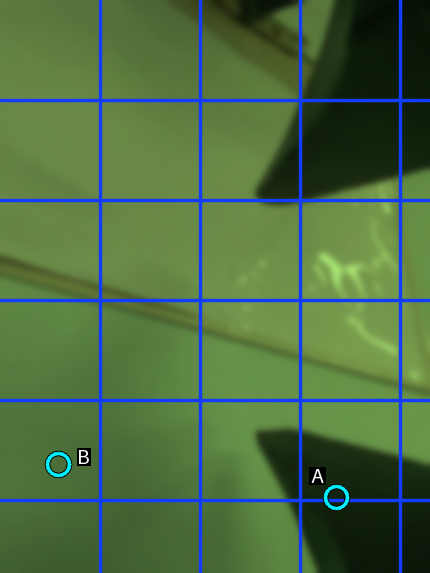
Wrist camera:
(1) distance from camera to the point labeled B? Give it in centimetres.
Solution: About 12.1 cm.
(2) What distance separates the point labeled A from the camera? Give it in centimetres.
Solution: Its depth is about 8.9 cm.
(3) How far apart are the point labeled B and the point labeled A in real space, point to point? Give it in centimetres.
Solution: The distance is about 8.7 cm.
